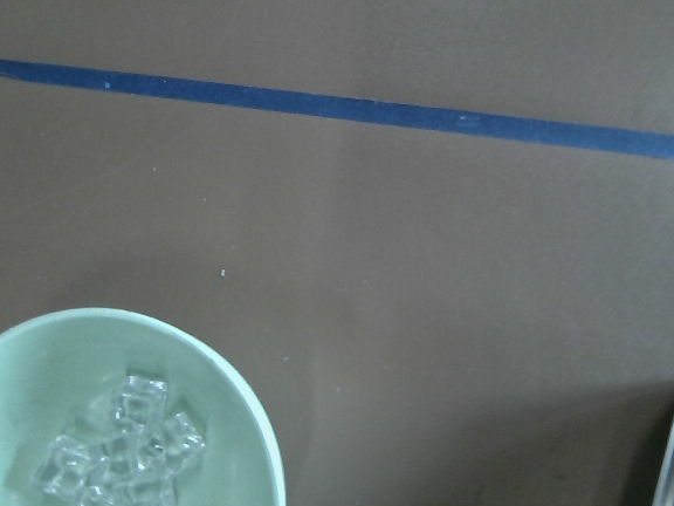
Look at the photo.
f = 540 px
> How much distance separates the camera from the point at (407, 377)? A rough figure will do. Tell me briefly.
The point at (407, 377) sits about 9 in away.
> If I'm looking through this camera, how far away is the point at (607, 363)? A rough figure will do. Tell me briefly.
About 9 in from the camera.
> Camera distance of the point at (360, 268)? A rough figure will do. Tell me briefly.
It's about 9 in away.
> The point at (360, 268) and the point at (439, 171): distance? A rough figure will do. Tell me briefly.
2 in
